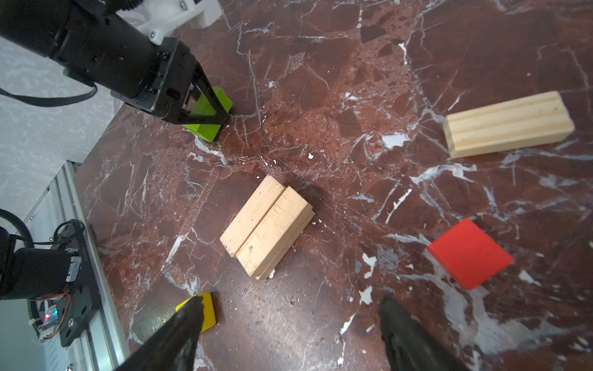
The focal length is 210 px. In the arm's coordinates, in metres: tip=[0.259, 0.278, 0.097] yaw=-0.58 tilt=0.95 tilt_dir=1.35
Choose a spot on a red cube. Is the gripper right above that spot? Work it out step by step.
Red cube: at (466, 251)
Going straight down, the gripper lands at: (334, 295)
Offset right in the picture ≈ 0.089 m
Offset up in the picture ≈ 0.026 m
Picture right, in the arm's axes = (cos(yaw), sin(yaw)) = (cos(-0.58), sin(-0.58)) = (0.836, -0.548)
Picture up, in the arm's axes = (-sin(yaw), cos(yaw)) = (0.548, 0.836)
Move = offset right * picture right + offset up * picture up = 0.089 * (0.836, -0.548) + 0.026 * (0.548, 0.836) = (0.089, -0.027) m
New position = tip + move = (0.259, 0.278) + (0.089, -0.027) = (0.348, 0.251) m
Distance to move = sqrt(0.089^2 + (-0.027)^2) = 0.093 m
Lined up (within 0.02 m)? 0.093 >= 0.02, so no
